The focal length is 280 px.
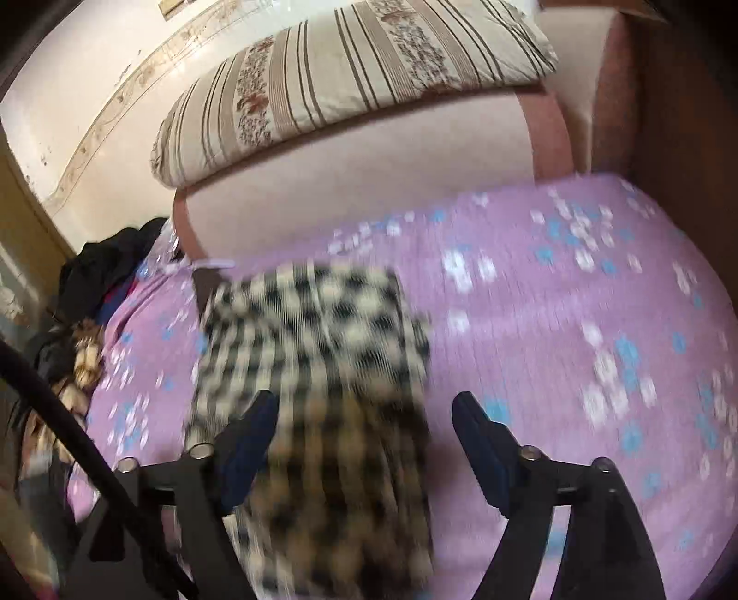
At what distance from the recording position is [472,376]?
0.22 meters

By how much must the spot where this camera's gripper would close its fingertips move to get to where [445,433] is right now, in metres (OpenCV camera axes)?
(0.061, 0.051, 0.068)

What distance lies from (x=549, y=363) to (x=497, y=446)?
16.4 centimetres

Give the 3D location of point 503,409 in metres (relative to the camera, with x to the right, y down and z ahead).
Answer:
(0.107, 0.070, 0.191)

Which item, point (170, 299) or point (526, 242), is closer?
point (526, 242)

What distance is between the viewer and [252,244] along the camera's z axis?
0.49 metres

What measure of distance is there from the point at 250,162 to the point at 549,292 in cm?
46.3

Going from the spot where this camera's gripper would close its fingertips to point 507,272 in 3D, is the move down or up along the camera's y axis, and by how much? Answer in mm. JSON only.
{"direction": "up", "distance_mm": 83}

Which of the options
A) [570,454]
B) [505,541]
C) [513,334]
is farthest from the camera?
[513,334]

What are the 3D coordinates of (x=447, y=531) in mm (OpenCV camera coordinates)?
(58, 149, 150)

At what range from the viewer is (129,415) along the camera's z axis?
1.073 ft

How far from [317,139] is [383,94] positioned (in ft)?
0.40

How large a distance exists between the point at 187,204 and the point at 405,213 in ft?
1.37

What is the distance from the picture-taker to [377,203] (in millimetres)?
418

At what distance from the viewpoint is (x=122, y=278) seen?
22.53 inches

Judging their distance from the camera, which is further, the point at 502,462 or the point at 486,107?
the point at 486,107

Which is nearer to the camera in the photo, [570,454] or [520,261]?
[570,454]

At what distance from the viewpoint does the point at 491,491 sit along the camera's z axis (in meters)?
0.07

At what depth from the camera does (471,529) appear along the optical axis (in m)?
0.15

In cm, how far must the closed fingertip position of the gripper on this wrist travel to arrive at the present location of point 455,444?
10.8

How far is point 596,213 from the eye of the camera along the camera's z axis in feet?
0.88

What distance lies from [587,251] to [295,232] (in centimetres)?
43.8

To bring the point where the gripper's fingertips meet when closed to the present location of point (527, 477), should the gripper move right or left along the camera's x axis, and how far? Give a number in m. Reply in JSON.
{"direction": "right", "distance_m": 0.044}

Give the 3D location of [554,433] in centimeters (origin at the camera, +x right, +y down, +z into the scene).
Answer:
(14.1, 8.6, 16.3)

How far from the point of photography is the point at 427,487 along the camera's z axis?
0.18 meters

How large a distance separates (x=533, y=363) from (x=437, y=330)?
3.67 inches

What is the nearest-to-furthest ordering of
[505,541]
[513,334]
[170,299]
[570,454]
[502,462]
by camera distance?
[505,541], [502,462], [570,454], [513,334], [170,299]
